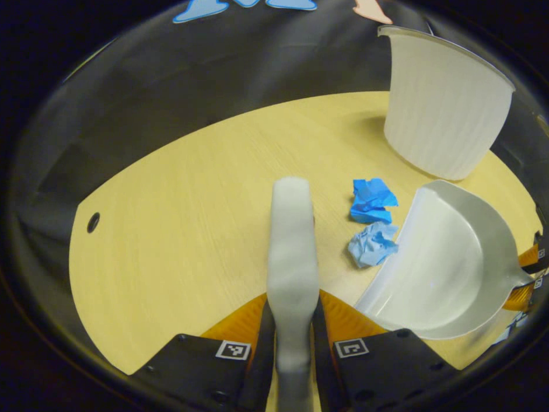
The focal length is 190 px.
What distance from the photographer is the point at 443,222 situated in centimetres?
16.9

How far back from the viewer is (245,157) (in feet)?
0.955

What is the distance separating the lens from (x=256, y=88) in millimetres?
346

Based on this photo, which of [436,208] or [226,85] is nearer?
[436,208]

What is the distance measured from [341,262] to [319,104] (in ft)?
1.387

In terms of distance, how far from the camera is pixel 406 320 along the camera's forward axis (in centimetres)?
11.7

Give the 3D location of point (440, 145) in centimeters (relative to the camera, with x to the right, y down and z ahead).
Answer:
(21.9, -9.6, 16.3)

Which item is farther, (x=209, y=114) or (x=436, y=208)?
(x=209, y=114)

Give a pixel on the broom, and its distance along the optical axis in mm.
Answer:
[292, 240], 129 mm

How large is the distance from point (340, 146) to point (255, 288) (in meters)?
0.266

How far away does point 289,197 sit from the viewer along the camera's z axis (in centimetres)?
15.0

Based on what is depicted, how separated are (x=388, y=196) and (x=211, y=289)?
0.710ft

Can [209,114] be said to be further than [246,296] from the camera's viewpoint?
Yes

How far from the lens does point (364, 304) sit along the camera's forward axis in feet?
0.458

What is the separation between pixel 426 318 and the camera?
0.109 metres

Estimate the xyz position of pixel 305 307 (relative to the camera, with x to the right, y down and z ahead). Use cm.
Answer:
(1.9, 7.5, 10.3)

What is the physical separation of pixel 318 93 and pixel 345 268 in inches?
19.40

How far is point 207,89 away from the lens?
0.991ft
